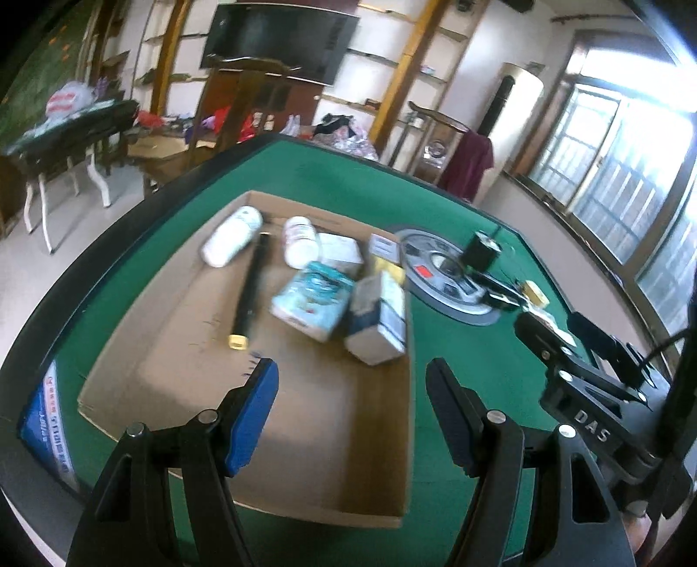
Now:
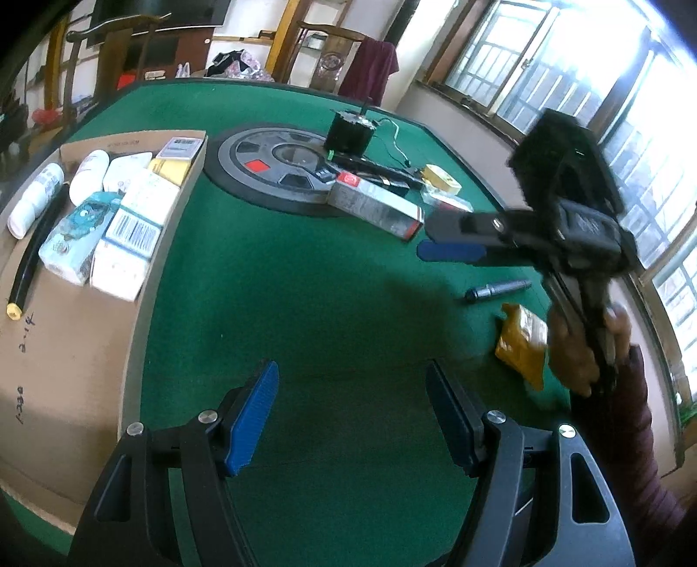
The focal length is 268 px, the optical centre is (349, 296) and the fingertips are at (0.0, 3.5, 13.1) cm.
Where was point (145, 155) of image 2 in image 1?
[350, 241]
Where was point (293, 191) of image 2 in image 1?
[451, 300]
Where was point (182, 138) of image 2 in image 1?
[381, 238]
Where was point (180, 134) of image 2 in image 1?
[376, 232]
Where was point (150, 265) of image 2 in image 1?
[406, 350]
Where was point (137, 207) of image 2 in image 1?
[390, 302]
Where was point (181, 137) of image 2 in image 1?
[379, 236]
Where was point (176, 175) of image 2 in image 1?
[398, 278]
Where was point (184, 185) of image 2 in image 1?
[404, 288]
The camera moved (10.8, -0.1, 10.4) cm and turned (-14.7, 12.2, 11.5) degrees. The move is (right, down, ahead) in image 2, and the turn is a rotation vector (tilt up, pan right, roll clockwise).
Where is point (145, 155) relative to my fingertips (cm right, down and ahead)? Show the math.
Same point in image 1: (350, 241)
Lens distortion: too large to triangulate
Depth ≈ 16.8 cm
Right of the camera ≈ -18.8 cm
Down from the camera ≈ -13.0 cm
From the fingertips = (right, down, depth) - fingertips = (-18.8, -13.0, 16.8) - (0.0, 3.5, 13.1) = (-18.8, -16.5, 3.7) cm
Between the fingers? no
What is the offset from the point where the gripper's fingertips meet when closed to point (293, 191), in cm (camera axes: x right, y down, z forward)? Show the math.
Same point in image 1: (451, 300)
Lens distortion: too large to triangulate
Depth ≈ 24.2 cm
Right of the camera ≈ -5.4 cm
Down from the camera ≈ -10.2 cm
From the fingertips = (right, down, depth) - fingertips = (-5.4, -10.2, 24.2) - (0.0, 3.5, 13.1) = (-5.4, -13.7, 11.1) cm
Between the fingers? no
